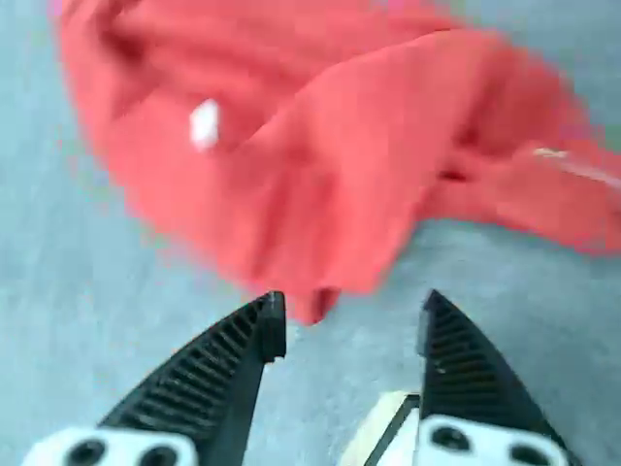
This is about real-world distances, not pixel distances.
A straight line from the point at (197, 18) to the point at (501, 99) would be 0.174 m long.
The segment joining the point at (153, 58) and the point at (65, 226) has a length of 0.121 m.
The point at (541, 391) and the point at (357, 101) sit about 0.185 m from each other.
The camera is separated from the point at (541, 391) by 0.239 m.
Looking at the point at (501, 99) and the point at (153, 58), the camera sits closer to the point at (501, 99).
Along the camera's viewing axis, the point at (168, 255) is 0.274 m out.
The photo places the point at (357, 101) at a depth of 0.237 m.
